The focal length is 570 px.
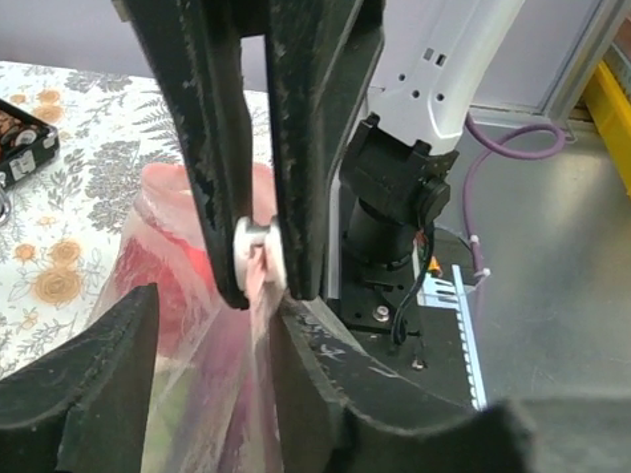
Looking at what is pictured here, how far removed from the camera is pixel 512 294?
1.911ft

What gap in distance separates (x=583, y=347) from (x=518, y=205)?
7.31 inches

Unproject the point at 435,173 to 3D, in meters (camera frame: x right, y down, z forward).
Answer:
(0.093, -0.051, 0.479)

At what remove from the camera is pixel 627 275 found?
24.65 inches

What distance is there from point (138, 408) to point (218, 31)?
78 millimetres

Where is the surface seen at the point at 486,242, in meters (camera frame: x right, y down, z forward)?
(0.173, 0.006, 0.627)

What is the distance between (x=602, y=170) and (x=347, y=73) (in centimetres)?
68.9

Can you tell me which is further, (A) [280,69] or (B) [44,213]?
(B) [44,213]

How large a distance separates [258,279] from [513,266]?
1.760ft

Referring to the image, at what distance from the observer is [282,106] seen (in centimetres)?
10.5

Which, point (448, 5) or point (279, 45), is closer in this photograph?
point (279, 45)

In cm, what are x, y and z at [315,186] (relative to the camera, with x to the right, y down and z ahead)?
(0.0, -1.0, 11.3)

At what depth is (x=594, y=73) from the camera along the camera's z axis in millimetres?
810

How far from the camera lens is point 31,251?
1.697 feet

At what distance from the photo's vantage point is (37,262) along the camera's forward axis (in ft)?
1.675

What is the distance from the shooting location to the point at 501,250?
2.041ft

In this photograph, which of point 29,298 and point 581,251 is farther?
point 581,251

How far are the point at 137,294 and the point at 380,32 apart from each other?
9.1cm

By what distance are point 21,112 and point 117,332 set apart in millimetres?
607

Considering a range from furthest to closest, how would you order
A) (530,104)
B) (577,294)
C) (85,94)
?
(530,104)
(85,94)
(577,294)

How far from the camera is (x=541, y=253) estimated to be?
62.9 cm

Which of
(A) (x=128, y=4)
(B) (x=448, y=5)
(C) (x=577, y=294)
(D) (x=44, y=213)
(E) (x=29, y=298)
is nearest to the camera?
(A) (x=128, y=4)

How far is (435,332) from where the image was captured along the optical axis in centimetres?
53.0
